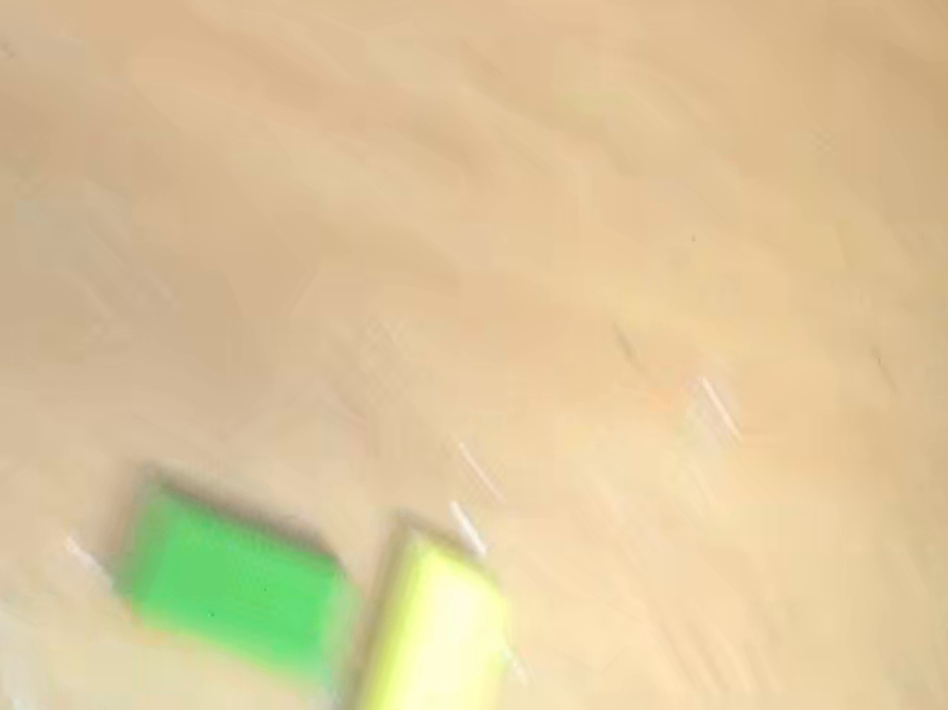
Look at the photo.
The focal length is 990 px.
- depth of the green block at column 236, row 584
- 11 inches.
